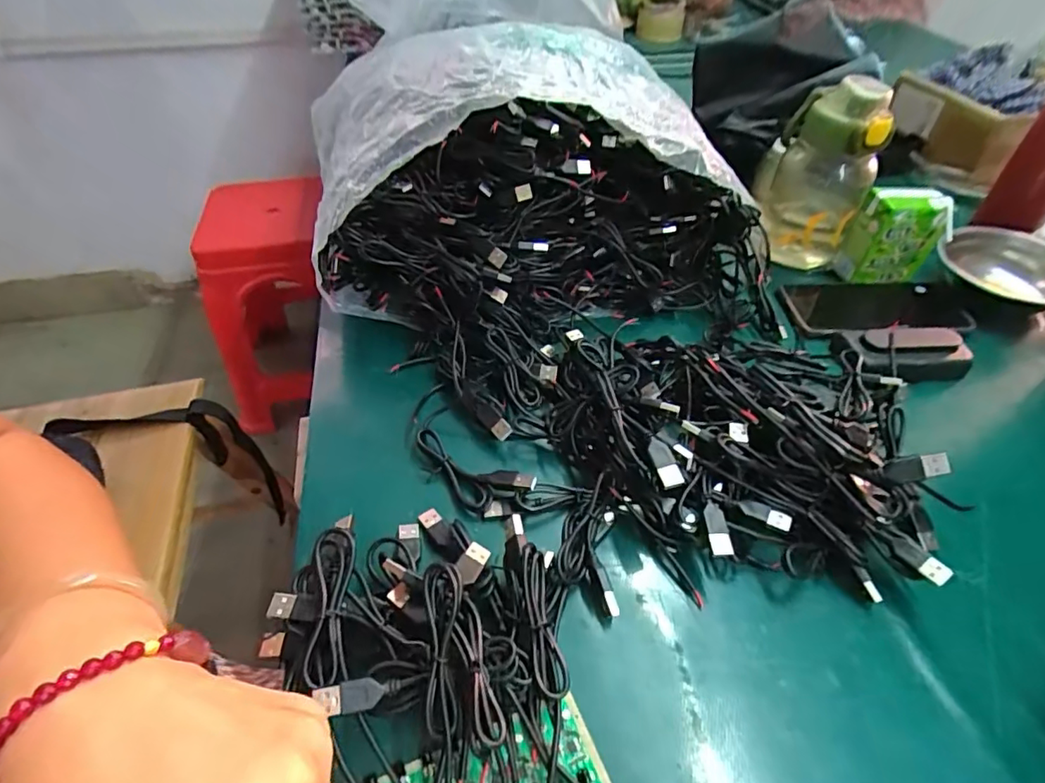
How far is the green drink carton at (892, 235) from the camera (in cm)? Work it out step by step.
Edges: (844, 234), (953, 234)
Real size ≈ 10.8 cm
Size in the image = 953 − 844 = 109 px
Focal length ≈ 540 px
Depth = focal length × real size ÷ size in the image = 540 × 10.8 ÷ 109 = 53.5 cm
